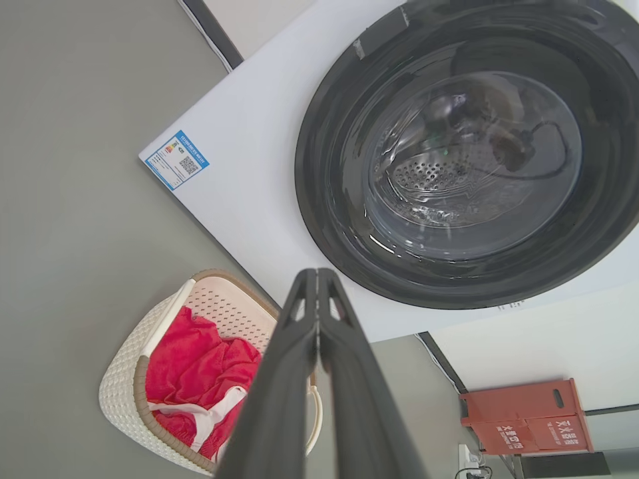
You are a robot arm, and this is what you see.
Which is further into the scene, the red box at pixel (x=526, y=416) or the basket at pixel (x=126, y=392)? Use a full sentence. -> Ranking the red box at pixel (x=526, y=416) and the basket at pixel (x=126, y=392) by depth, the farther comes out as the red box.
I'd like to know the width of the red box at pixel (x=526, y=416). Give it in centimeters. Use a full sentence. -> The true width of the red box at pixel (x=526, y=416) is 32.6 cm.
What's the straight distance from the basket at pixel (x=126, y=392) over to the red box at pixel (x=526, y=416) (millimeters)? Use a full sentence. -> The Euclidean distance from the basket at pixel (x=126, y=392) to the red box at pixel (x=526, y=416) measures 1611 mm.
